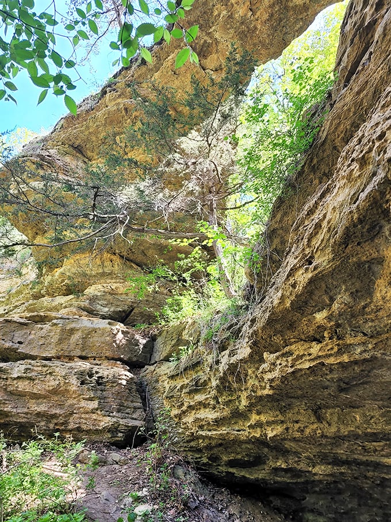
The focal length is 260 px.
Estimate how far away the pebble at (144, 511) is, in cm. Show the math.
Edges: (134, 513), (152, 506)
Physical span ~ 26.2 cm
Apparent span = sqrt((152 - 134)**2 + (513 - 506)**2) = 19 px
Distance from the camera = focal length * physical span / apparent span = 260 * 26.2 / 19 = 358.5 cm
